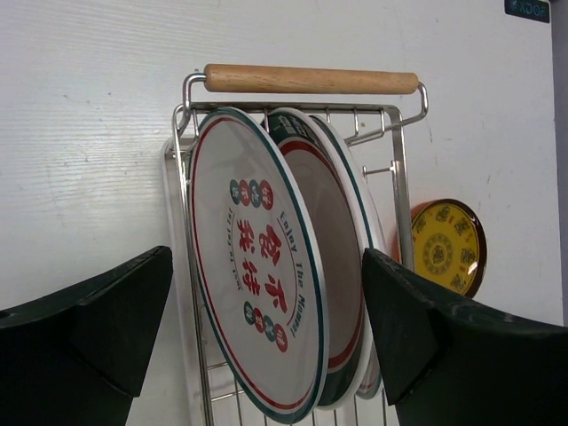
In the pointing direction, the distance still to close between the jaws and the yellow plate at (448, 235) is 196 mm.
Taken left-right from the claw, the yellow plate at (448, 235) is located 235 mm to the right.
